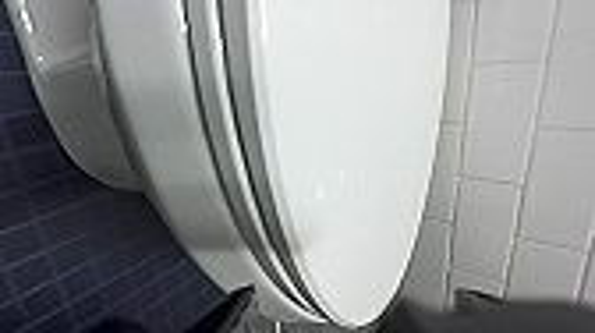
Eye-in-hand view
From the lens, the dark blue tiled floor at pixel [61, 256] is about 19.9 inches away.
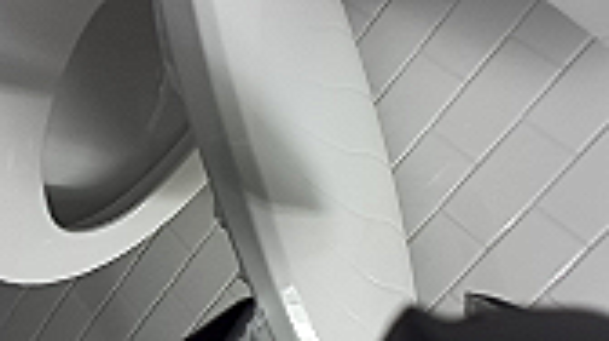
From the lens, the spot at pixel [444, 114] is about 17.7 inches away.
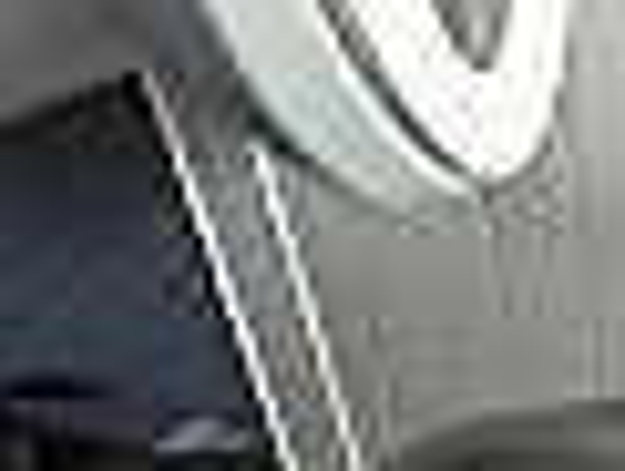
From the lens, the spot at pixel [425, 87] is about 19.1 inches away.
